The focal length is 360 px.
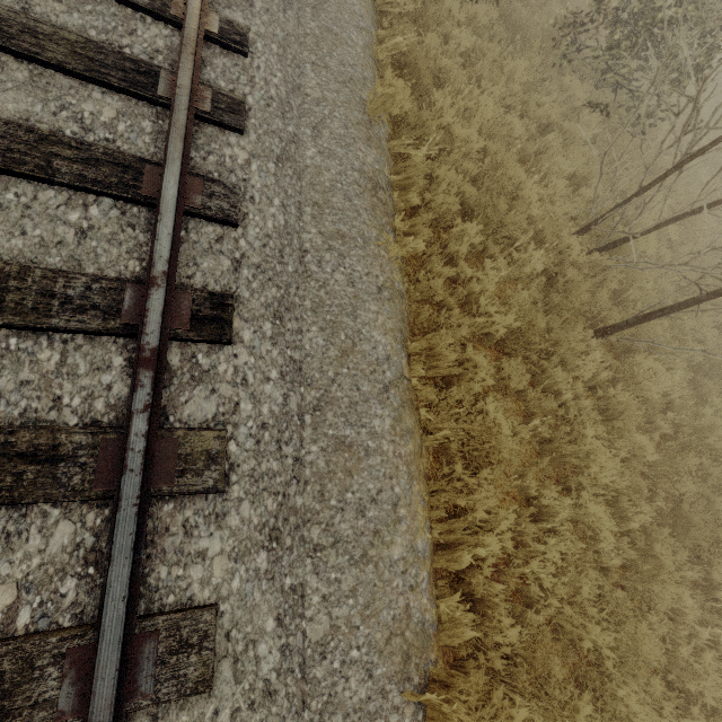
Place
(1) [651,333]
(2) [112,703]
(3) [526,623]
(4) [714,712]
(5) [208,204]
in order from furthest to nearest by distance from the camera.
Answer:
1. (1) [651,333]
2. (4) [714,712]
3. (3) [526,623]
4. (5) [208,204]
5. (2) [112,703]

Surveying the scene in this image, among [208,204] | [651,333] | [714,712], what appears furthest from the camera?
[651,333]

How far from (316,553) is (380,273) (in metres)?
2.55

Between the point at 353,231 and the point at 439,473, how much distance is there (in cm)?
254

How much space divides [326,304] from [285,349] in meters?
0.63

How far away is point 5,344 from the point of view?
79.7 inches

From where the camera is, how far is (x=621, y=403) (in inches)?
192

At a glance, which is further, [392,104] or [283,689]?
[392,104]

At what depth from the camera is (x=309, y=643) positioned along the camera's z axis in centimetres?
235

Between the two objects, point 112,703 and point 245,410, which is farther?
point 245,410

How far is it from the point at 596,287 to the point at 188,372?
6050mm

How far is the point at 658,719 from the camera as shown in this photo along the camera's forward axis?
142 inches

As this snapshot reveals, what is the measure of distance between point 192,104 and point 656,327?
23.5 feet

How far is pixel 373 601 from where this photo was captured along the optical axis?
2.61 m

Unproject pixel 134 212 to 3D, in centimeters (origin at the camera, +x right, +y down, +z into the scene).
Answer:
(-161, -106, 257)

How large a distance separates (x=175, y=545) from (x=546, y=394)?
427 centimetres

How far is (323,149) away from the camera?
149 inches

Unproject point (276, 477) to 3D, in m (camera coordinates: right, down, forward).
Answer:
(-0.58, 0.80, 2.48)

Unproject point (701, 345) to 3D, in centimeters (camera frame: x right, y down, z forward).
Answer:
(681, -31, 723)

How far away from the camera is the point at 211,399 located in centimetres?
240

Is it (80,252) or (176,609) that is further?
(80,252)

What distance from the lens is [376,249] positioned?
3.71 metres

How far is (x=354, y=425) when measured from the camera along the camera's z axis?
2.97 m
